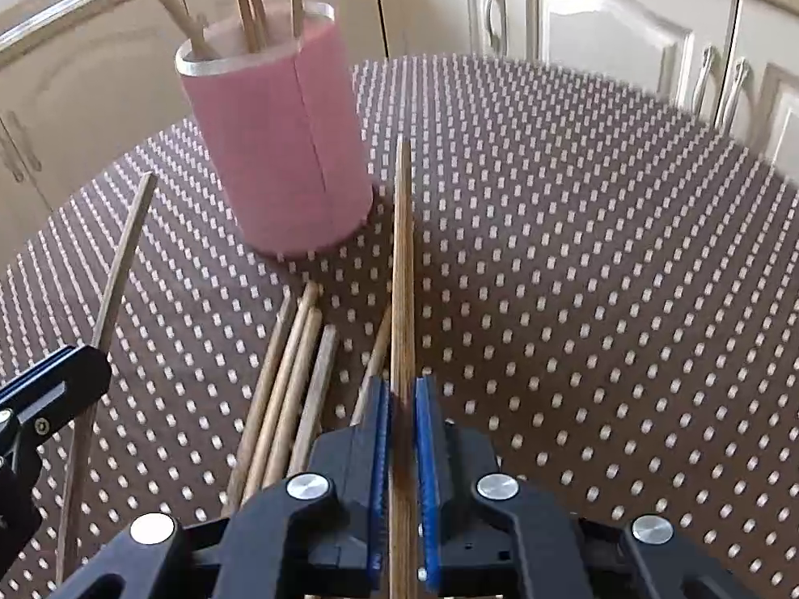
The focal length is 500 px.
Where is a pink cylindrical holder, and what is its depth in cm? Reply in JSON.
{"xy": [275, 116], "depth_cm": 20.8}
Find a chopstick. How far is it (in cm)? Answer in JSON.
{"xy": [400, 535], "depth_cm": 11.1}
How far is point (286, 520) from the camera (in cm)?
6.5
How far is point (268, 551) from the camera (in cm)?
5.9
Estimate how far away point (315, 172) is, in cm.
23.5
